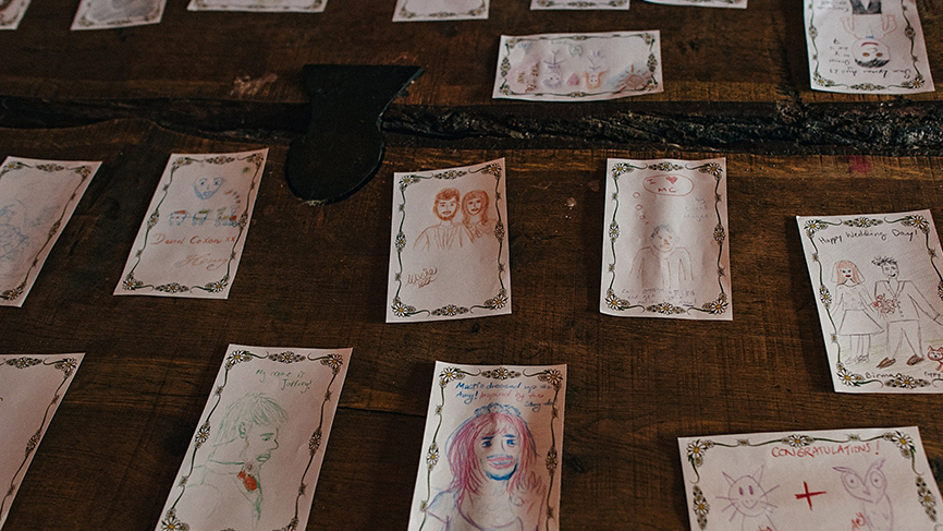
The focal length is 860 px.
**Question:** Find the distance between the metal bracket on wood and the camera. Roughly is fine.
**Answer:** 603 mm, roughly.

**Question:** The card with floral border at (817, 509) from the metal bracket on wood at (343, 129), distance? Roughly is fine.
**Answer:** Just about 395 mm.

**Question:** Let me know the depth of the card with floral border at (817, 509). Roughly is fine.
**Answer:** It's roughly 434 mm from the lens.

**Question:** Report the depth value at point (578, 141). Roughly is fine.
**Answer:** Point (578, 141) sits about 581 mm away.

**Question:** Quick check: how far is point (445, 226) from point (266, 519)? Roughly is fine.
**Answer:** I'd say 209 mm.

